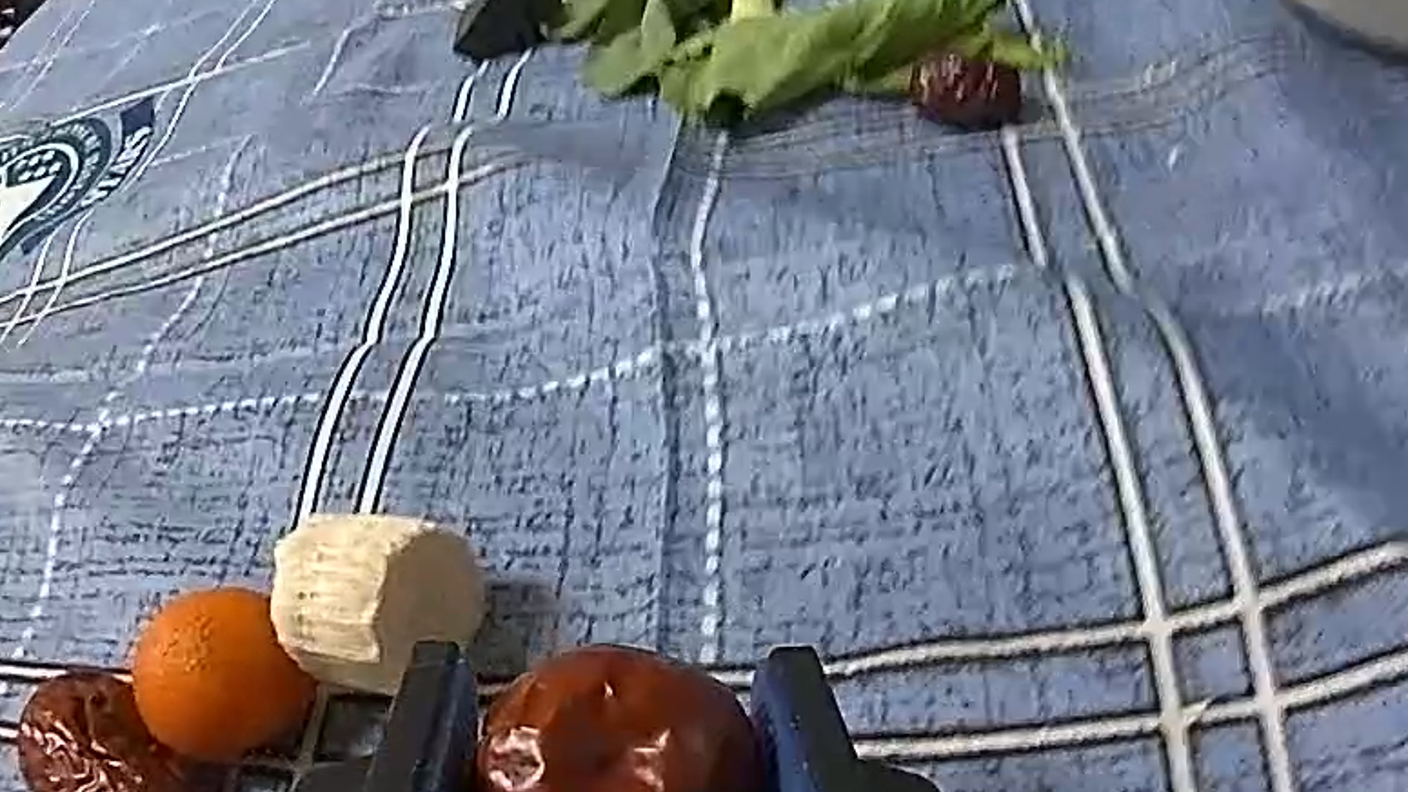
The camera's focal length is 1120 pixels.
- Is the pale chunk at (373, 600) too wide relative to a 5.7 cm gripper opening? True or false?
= False
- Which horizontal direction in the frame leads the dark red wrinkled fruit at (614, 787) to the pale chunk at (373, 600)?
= left
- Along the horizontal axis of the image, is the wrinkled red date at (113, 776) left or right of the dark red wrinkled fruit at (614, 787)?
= left
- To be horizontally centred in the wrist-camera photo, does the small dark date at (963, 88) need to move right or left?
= left
